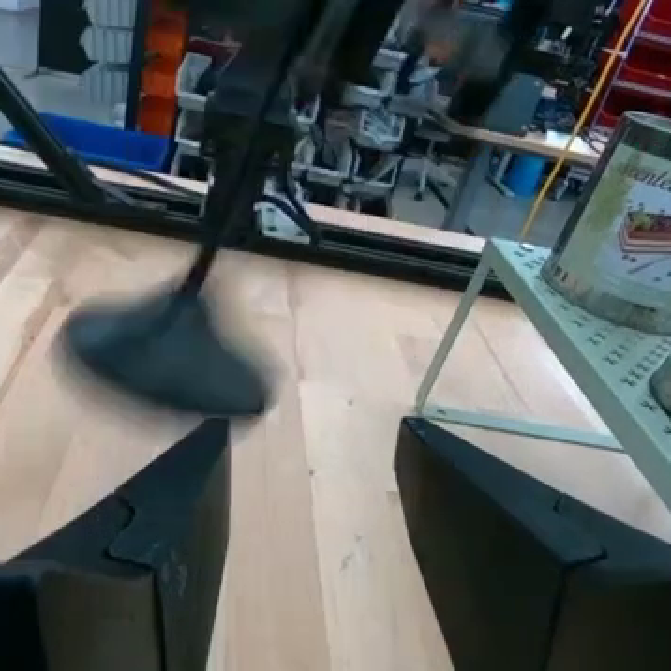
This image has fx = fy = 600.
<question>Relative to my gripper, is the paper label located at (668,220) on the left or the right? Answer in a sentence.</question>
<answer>Relative to the end effector, the paper label located at (668,220) falls on the right.</answer>
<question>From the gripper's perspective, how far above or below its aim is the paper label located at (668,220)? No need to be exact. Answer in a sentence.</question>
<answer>The TCP, moving up or down in the tool frame to center on the paper label located at (668,220), needs to go 1 cm up.</answer>
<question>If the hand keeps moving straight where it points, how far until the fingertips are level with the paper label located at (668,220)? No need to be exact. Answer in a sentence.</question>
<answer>Along where the gripper points, the separation between its tips and the paper label located at (668,220) is 17 cm.</answer>
